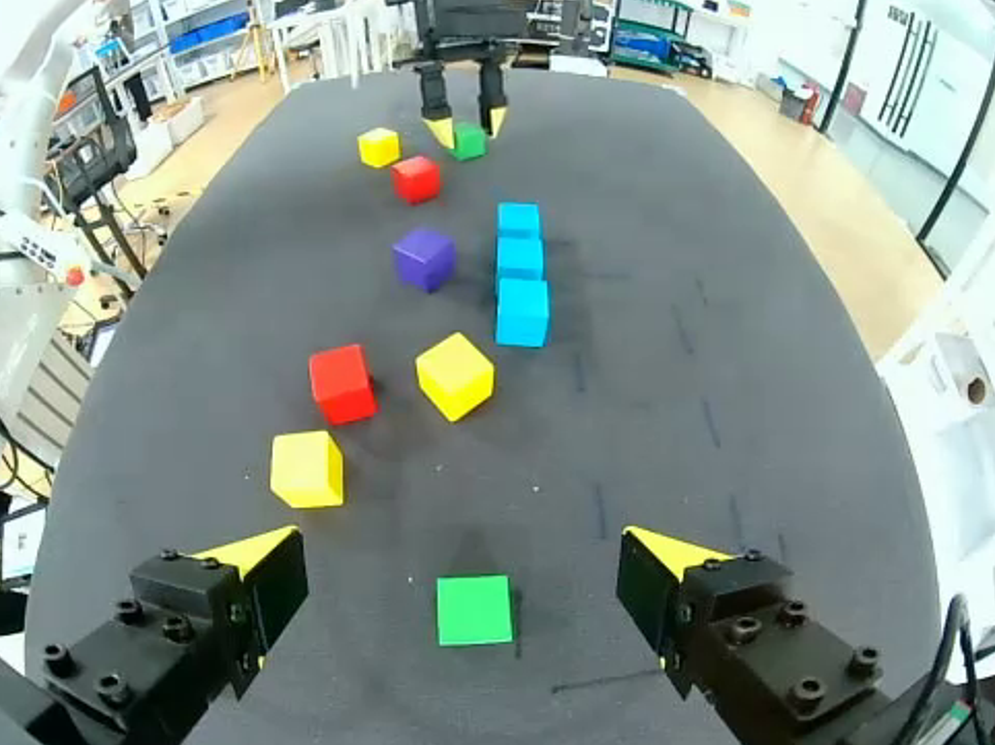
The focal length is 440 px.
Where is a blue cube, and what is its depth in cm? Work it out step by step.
Pixel: (521, 298)
Opposite edges: (522, 279), (522, 345)
Size in pixels = 345 - 279 = 66 px
Physical size ≈ 4.1 cm
Depth = focal length × physical size / size in pixels = 440 × 4.1 / 66 = 27.3 cm
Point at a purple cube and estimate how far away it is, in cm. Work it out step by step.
Pixel: (426, 252)
Opposite edges: (393, 245), (452, 270)
Size in pixels = √((452 - 393)² + (270 - 245)²) = 64 px
Physical size ≈ 4.4 cm
Depth = focal length × physical size / size in pixels = 440 × 4.4 / 64 = 30.3 cm
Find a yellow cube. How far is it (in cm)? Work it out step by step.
Pixel: (453, 370)
Opposite edges: (431, 348), (480, 403)
Size in pixels = √((480 - 431)² + (403 - 348)²) = 74 px
Physical size ≈ 4.1 cm
Depth = focal length × physical size / size in pixels = 440 × 4.1 / 74 = 24.4 cm
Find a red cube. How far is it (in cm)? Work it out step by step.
Pixel: (337, 374)
Opposite edges: (331, 349), (351, 422)
Size in pixels = √((351 - 331)² + (422 - 349)²) = 76 px
Physical size ≈ 4.3 cm
Depth = focal length × physical size / size in pixels = 440 × 4.3 / 76 = 24.9 cm
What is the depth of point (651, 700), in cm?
16.0
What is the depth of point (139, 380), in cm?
25.9
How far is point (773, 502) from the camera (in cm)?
21.4
